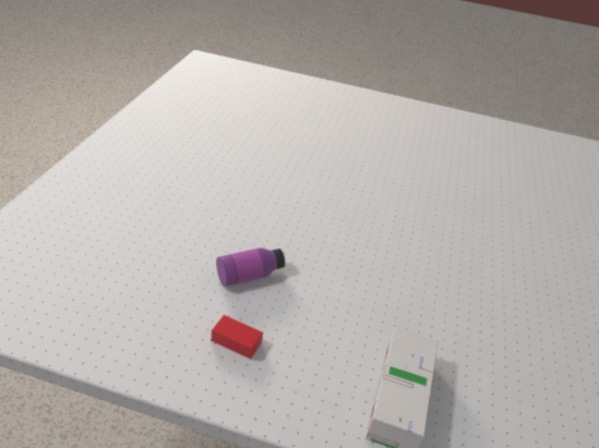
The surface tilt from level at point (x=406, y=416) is 0°.
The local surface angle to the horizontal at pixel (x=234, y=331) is 0°.
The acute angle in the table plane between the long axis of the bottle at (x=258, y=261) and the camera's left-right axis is 26°.
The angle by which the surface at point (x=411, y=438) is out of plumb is 1°.
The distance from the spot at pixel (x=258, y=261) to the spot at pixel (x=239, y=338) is 130 millimeters.
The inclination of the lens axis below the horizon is 38°.
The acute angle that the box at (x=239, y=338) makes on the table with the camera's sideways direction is 25°.
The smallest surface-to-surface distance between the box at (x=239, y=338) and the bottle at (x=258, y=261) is 59 millimeters.
